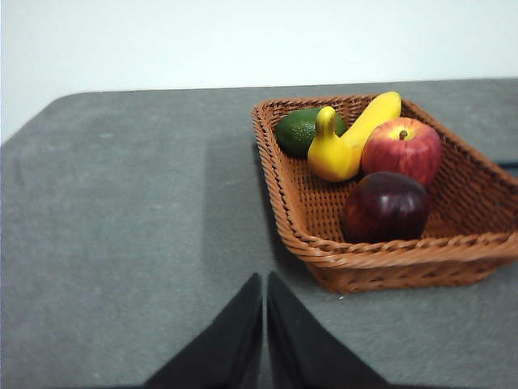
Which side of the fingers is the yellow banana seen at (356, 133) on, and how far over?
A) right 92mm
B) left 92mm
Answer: A) right 92mm
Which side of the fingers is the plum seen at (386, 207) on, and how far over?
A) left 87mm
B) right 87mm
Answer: B) right 87mm
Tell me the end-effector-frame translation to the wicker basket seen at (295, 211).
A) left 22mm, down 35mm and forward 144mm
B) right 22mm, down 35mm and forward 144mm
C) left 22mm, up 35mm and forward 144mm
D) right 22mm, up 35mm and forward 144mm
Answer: B) right 22mm, down 35mm and forward 144mm
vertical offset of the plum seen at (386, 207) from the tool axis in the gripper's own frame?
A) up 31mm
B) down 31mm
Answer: B) down 31mm
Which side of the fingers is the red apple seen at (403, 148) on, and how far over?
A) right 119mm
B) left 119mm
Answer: A) right 119mm
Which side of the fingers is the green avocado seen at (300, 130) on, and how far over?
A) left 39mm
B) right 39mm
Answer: B) right 39mm
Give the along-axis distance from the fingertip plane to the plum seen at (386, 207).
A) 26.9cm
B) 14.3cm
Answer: B) 14.3cm
